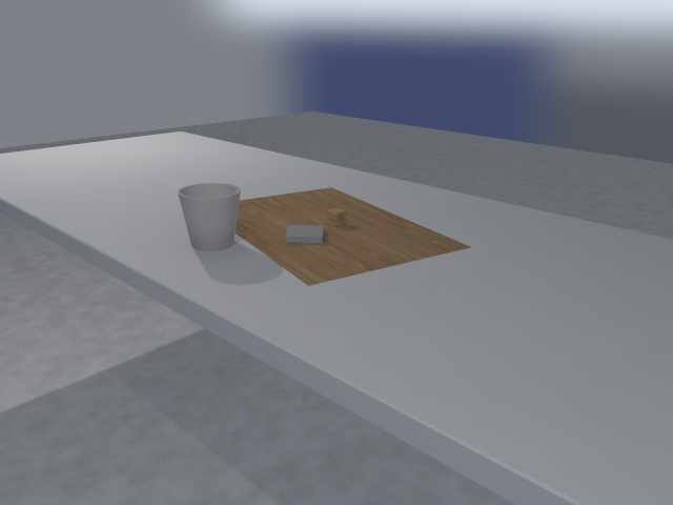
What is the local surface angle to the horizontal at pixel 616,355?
0°.
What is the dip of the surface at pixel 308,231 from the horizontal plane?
1°.
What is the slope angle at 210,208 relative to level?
81°.
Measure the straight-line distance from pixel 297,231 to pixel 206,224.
0.136 metres.
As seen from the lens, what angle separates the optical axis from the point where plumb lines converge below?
69°.
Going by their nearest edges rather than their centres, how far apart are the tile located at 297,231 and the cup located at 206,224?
0.070 metres.
